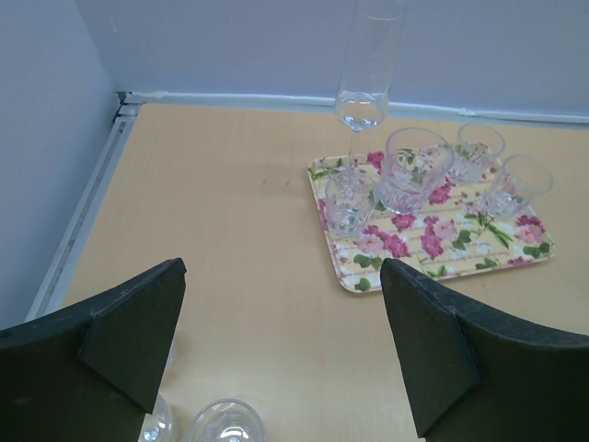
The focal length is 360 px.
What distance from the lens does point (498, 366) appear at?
0.065 metres

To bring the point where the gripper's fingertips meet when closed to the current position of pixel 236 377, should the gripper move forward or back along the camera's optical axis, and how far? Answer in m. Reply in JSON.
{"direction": "forward", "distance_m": 0.225}

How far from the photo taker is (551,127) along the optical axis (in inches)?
25.09

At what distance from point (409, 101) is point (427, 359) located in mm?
619

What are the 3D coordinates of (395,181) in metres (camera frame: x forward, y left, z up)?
(0.478, -0.130, 0.059)

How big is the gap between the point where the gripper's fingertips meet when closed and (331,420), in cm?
27.6

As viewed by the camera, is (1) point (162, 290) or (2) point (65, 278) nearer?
(1) point (162, 290)

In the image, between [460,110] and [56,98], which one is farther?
[460,110]

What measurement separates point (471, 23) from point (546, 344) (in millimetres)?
597

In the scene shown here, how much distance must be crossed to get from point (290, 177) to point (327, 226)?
0.103 meters

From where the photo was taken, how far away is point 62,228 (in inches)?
19.18

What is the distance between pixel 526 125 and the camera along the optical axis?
63.8cm

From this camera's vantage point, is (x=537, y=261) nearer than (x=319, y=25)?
Yes

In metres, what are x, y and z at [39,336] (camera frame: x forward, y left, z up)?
(0.071, 0.052, -0.022)

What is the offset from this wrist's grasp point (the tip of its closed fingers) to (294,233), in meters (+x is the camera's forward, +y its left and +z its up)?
(0.325, -0.002, 0.007)

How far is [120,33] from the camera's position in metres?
0.551

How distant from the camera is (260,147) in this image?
557mm

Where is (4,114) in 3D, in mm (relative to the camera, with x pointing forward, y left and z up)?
(394, 324, 123)

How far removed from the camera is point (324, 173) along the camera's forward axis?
52.8 cm

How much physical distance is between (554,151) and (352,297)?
1.451 ft

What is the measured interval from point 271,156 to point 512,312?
383 millimetres

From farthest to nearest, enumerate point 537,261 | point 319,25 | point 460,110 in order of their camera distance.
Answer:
point 460,110 → point 319,25 → point 537,261

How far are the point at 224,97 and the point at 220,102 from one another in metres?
0.014

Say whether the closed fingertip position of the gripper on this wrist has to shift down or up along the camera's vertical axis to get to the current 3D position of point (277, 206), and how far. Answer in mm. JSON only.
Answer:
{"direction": "up", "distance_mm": 43}

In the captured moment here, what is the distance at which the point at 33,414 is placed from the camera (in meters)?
0.066

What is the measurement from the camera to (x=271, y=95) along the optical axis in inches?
24.97

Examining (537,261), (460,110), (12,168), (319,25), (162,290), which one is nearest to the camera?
(162,290)
